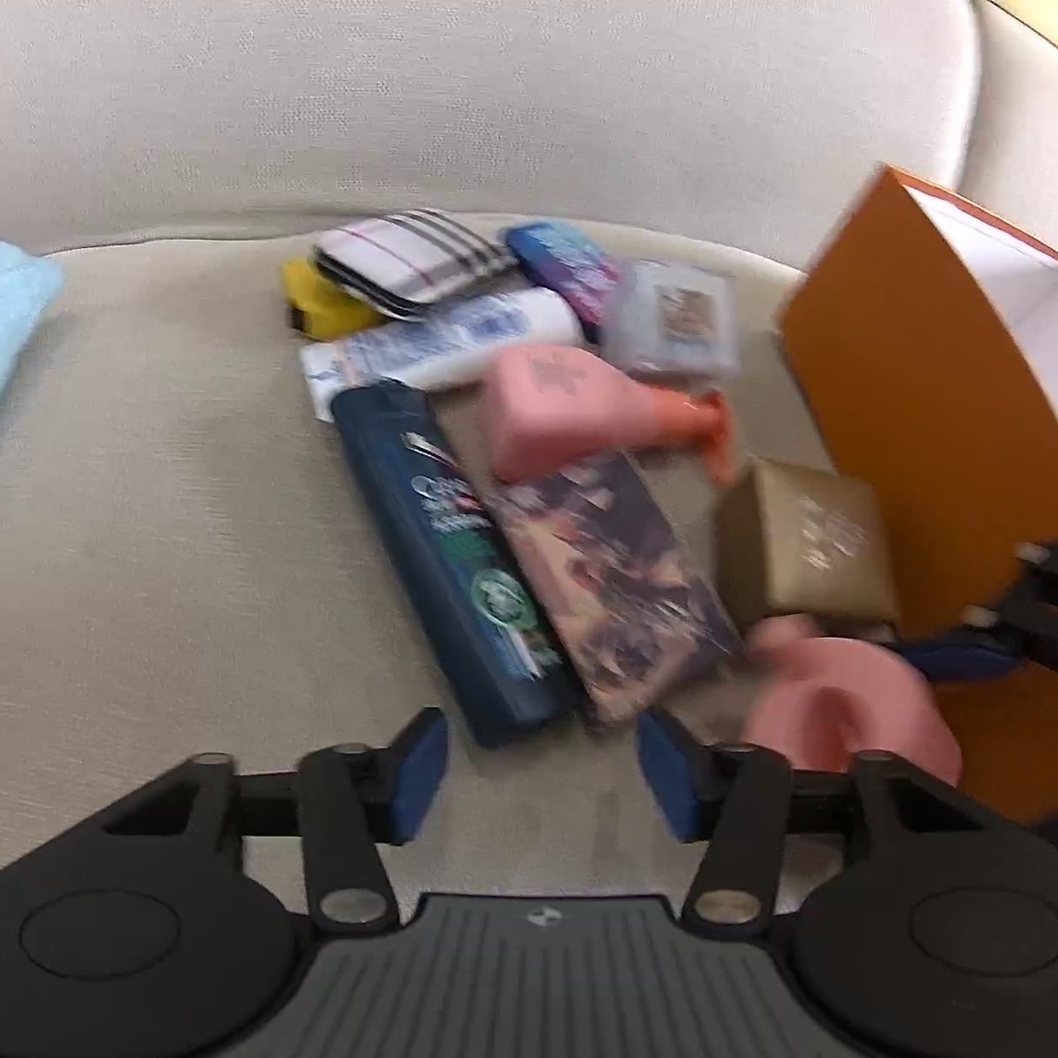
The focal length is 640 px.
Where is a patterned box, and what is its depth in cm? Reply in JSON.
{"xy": [609, 581], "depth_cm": 21.7}
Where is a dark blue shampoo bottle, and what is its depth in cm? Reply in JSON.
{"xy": [456, 555], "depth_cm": 20.1}
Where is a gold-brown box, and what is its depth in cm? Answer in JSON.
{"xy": [806, 546], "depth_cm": 21.4}
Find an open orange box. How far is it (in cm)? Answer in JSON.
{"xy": [925, 410], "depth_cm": 22.4}
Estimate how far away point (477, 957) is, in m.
0.055
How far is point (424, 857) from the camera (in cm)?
18.7
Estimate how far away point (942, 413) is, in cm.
21.6
